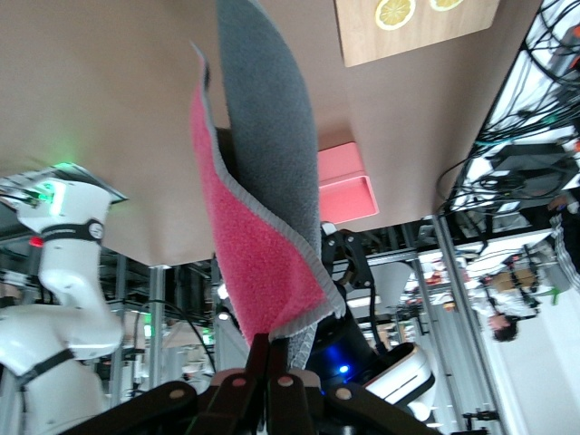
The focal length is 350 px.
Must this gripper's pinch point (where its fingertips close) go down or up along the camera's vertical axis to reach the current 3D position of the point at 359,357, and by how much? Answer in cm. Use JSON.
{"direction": "down", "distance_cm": 5.4}

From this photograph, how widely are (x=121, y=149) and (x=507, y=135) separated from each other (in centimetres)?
91.9

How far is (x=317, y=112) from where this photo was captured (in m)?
0.707

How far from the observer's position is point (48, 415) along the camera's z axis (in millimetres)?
619

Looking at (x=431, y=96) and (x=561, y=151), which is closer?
(x=431, y=96)

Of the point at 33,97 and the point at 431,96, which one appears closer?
the point at 33,97

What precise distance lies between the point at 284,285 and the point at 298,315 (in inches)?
0.61

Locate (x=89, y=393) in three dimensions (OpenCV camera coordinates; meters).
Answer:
(-0.394, 0.334, 0.674)

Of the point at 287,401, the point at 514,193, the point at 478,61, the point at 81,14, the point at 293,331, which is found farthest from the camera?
the point at 514,193

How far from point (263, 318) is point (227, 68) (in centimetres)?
13.1

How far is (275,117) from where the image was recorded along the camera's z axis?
0.599 feet

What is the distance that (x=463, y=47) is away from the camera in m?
0.602

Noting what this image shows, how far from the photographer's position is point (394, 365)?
0.960 ft

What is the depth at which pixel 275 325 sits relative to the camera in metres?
0.157

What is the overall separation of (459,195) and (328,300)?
119.5 centimetres

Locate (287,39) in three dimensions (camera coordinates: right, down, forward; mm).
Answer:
(-8, -283, 543)

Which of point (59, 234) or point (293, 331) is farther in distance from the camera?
point (59, 234)

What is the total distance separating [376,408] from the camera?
102 mm

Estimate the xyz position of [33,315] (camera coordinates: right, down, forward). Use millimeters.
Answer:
(-490, 178, 656)

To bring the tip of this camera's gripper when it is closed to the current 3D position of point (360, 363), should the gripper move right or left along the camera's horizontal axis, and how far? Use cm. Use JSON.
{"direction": "right", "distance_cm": 6.8}

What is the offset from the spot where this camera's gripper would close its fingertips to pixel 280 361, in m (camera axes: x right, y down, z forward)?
(0.006, -0.009, -0.030)

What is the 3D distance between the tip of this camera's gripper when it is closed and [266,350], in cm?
2.3

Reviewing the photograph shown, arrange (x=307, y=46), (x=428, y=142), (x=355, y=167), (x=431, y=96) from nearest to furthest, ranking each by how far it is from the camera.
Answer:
(x=307, y=46) < (x=431, y=96) < (x=355, y=167) < (x=428, y=142)

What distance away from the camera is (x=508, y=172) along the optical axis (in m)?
1.067

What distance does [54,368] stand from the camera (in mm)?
649

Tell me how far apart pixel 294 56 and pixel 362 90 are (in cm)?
16.1

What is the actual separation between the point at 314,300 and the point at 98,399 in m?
0.739
